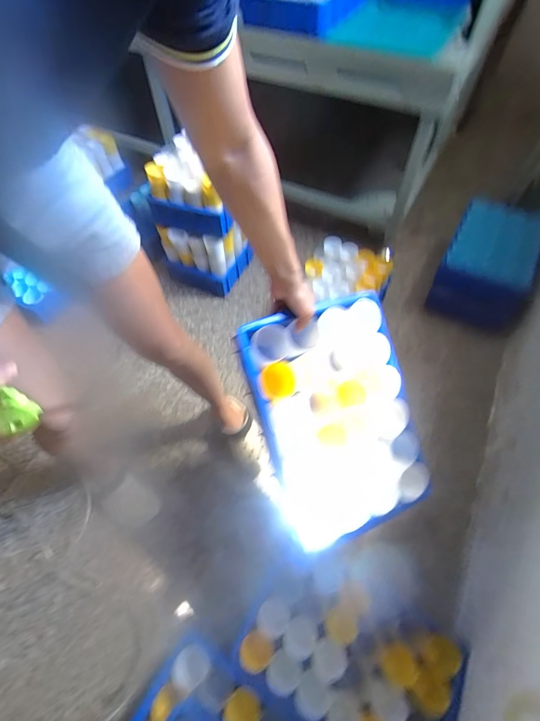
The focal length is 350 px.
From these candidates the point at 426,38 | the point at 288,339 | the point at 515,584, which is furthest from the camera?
the point at 426,38

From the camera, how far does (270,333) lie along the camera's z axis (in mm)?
586

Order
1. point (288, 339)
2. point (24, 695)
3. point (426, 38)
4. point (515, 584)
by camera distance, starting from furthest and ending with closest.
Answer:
1. point (426, 38)
2. point (24, 695)
3. point (515, 584)
4. point (288, 339)

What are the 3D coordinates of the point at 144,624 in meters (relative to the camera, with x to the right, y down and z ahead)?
(-0.275, 0.580, 0.773)

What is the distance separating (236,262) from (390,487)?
0.94 m

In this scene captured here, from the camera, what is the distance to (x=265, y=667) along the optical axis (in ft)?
2.18

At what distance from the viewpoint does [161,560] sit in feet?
2.84

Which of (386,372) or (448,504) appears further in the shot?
(448,504)

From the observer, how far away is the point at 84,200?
0.47m

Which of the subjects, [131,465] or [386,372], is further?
[131,465]

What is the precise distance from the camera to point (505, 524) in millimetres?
743

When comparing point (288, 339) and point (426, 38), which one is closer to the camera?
point (288, 339)

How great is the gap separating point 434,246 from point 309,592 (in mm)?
1167

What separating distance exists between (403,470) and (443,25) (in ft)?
3.94

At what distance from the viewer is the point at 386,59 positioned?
1013 millimetres

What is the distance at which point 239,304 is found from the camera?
1275mm

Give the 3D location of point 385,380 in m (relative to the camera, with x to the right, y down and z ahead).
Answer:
(0.207, 0.035, 0.631)

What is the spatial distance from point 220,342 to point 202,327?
0.09 m

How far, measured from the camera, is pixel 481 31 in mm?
1012

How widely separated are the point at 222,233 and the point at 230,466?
689 mm

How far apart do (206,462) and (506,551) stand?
2.388 ft

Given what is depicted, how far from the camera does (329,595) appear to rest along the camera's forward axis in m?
0.76

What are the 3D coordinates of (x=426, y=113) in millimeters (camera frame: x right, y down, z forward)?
(438, -689, 985)
